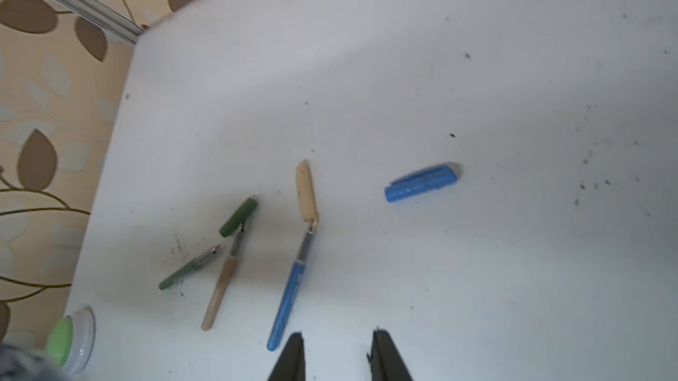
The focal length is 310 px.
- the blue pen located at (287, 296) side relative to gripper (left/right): left
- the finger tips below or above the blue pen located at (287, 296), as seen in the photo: below
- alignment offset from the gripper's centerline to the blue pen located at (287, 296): left by 4 centimeters / down by 14 centimeters
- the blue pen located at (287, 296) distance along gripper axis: 15 centimeters
